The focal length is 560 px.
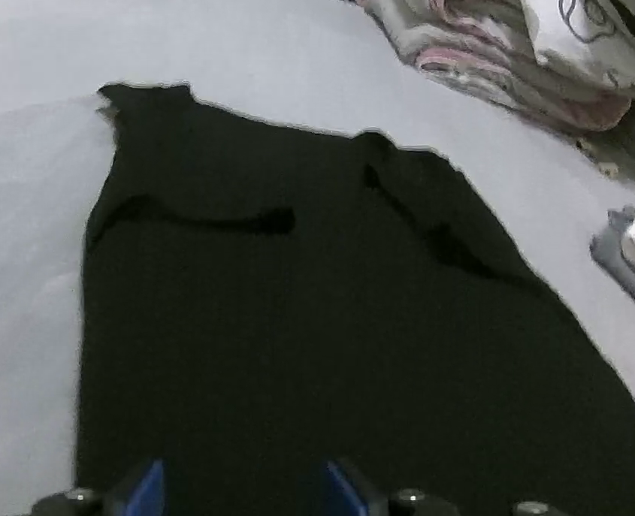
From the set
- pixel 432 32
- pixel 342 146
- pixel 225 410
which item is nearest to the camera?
pixel 225 410

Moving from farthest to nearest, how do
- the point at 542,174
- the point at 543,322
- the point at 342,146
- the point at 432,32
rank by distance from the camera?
1. the point at 432,32
2. the point at 542,174
3. the point at 342,146
4. the point at 543,322

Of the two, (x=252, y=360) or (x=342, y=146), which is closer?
(x=252, y=360)

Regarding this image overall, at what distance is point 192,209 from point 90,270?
3.13 inches

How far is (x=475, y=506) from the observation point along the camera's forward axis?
0.220 metres

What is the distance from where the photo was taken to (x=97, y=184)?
320 millimetres

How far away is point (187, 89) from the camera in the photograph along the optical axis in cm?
45.3

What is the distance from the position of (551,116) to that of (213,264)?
35.81 inches

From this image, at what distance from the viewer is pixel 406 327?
30.6cm

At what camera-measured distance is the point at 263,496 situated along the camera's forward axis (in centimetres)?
19.0

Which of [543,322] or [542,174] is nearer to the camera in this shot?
[543,322]

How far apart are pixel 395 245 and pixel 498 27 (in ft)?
2.505

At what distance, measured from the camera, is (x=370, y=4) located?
4.345ft

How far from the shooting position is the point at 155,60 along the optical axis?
0.537 metres

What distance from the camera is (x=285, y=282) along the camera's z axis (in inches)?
11.64

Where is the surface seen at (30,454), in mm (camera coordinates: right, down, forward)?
(-99, 67, 169)

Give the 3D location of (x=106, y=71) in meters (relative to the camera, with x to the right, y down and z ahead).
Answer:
(-0.188, -0.178, 0.477)

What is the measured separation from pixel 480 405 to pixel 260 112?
0.333 metres

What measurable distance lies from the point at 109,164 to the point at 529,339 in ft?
0.964

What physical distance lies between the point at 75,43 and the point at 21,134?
0.231m

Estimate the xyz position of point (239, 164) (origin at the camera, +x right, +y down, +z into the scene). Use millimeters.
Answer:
(-51, -63, 372)

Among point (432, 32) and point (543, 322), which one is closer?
point (543, 322)

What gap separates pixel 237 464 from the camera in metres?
0.197
